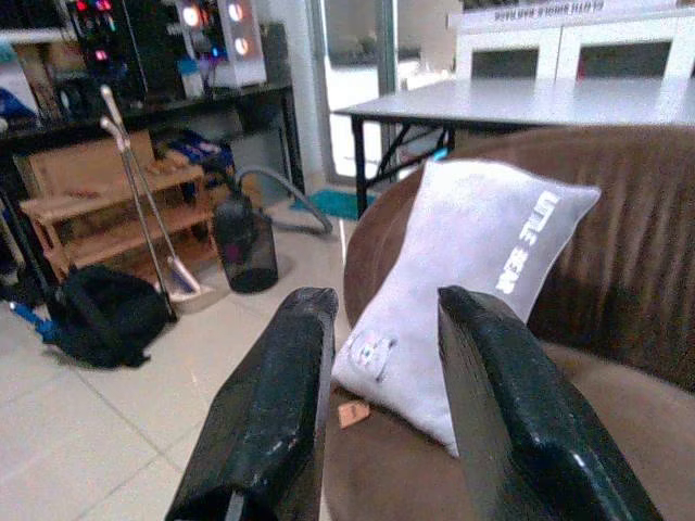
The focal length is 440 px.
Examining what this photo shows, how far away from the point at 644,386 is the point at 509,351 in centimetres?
76.3

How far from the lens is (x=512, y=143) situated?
81.7 cm

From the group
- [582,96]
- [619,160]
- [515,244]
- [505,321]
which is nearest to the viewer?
[505,321]

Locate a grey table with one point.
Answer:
(521, 97)

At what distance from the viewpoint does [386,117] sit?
111.8 centimetres

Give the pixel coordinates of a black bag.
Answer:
(97, 316)

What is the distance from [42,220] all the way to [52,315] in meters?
0.292

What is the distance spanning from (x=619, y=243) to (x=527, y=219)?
0.216m

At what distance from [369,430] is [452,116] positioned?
711 mm

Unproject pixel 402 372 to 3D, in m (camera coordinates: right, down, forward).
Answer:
(0.066, 0.149, 0.590)

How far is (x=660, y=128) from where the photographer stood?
2.376 ft

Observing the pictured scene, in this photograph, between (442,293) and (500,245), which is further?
(500,245)

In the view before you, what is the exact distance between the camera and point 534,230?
1.948ft

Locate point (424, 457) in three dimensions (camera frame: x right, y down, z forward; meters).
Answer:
(0.093, 0.257, 0.575)

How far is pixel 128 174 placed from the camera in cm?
135.9

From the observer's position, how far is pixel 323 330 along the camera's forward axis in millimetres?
78

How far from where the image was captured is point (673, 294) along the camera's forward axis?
25.78 inches

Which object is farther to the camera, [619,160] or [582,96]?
[582,96]

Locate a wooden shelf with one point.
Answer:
(97, 211)

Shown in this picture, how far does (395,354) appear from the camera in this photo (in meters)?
0.602
